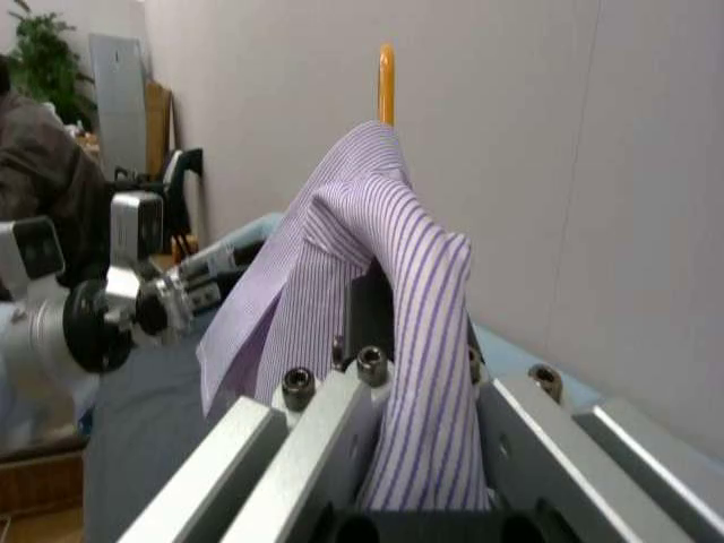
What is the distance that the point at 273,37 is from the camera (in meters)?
1.392

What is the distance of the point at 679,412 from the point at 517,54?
0.494 metres

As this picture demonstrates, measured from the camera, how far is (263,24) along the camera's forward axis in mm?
1450

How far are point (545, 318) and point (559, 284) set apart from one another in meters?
0.055

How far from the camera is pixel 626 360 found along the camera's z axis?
0.581m

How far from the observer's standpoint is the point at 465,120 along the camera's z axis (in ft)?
2.497

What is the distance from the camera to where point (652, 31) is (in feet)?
1.686

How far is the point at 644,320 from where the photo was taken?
55.6cm

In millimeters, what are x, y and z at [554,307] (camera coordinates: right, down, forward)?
(350, 48, 666)

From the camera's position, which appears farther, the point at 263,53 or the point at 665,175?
the point at 263,53

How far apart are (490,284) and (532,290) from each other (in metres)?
0.086

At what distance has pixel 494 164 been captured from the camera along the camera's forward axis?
0.722m

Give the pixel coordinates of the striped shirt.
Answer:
(425, 373)

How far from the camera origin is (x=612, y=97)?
559 mm

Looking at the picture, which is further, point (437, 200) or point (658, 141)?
point (437, 200)

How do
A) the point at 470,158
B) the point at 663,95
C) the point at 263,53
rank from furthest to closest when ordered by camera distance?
1. the point at 263,53
2. the point at 470,158
3. the point at 663,95

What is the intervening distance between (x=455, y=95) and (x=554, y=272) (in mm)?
333

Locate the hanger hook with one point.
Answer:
[386,80]

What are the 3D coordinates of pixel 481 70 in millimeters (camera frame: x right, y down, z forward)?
(235, -291, 720)
